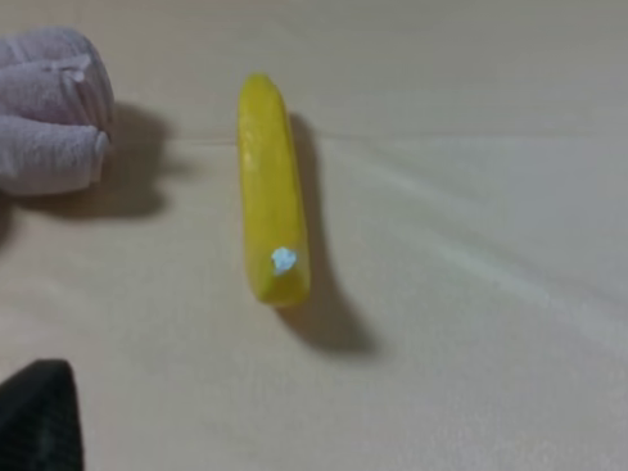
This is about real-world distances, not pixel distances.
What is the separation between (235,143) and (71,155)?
115 mm

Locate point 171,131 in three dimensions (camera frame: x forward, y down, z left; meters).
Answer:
(0.533, -0.071, 0.097)

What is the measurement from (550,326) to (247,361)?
0.165 meters

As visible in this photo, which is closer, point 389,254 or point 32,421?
point 32,421

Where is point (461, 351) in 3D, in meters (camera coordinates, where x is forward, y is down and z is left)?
(0.413, 0.062, -0.079)

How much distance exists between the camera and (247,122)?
18.87 inches

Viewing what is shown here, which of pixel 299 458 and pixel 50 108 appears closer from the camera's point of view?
pixel 299 458

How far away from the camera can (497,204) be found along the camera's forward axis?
0.476 meters

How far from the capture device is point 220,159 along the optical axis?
514 millimetres

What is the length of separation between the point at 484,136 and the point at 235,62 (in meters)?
0.195

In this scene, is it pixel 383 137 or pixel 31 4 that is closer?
pixel 383 137

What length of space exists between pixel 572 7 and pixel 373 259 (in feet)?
0.969

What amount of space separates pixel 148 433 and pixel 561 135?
0.320m

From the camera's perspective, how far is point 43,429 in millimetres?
103

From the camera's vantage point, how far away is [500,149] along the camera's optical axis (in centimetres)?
50.6

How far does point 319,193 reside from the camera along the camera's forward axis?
1.609 ft

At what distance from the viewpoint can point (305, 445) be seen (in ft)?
1.267

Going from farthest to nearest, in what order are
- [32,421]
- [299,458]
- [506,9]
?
[506,9] > [299,458] > [32,421]

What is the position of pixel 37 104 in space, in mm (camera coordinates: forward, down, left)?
(450, -75, 157)

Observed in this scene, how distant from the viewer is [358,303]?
0.437 metres

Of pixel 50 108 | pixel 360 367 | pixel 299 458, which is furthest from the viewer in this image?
pixel 50 108

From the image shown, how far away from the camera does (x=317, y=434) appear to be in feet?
1.276

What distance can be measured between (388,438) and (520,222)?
0.161 m
